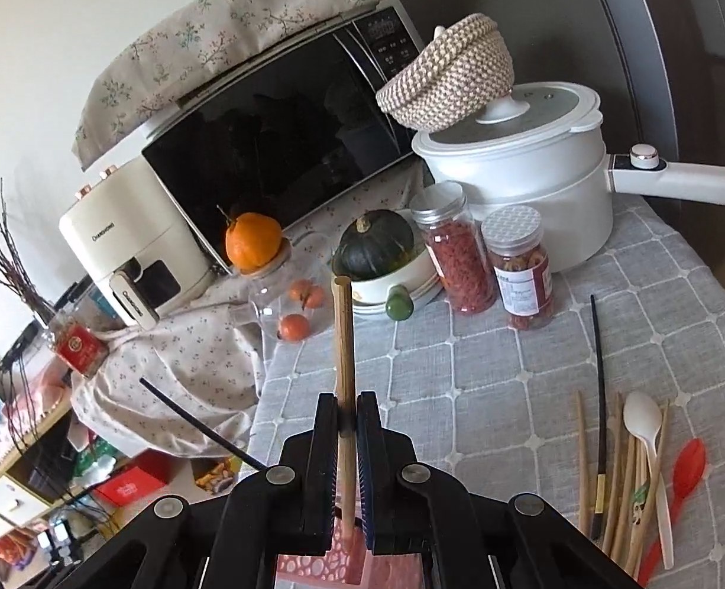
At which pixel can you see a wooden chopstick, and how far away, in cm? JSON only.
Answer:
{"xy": [345, 345], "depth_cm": 13.2}

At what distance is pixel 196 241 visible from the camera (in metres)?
0.63

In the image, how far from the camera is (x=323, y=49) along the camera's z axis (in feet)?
1.46

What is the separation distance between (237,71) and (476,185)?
0.37 metres

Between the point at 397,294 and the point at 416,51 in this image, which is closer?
the point at 397,294

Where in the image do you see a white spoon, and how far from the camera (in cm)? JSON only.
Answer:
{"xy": [649, 439], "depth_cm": 20.2}

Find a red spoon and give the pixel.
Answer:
[681,492]

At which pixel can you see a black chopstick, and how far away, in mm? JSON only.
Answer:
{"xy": [599, 386], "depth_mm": 267}

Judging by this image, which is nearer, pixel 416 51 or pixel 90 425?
pixel 416 51

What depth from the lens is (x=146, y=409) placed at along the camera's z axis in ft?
2.01

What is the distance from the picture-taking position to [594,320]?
317 mm

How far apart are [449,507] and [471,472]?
0.25m

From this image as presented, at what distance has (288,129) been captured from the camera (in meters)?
0.49

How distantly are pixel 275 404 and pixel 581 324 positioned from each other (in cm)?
37.7

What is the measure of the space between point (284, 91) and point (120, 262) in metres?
0.40

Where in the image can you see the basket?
(329,557)

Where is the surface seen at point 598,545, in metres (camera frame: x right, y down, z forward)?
(0.172, 0.176, 0.172)

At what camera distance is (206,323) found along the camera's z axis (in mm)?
588

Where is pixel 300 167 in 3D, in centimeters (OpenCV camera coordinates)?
(-9.3, -19.6, 52.9)

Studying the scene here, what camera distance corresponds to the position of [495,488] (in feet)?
0.83

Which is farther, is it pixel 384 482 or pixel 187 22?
pixel 187 22

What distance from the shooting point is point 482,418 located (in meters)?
0.31
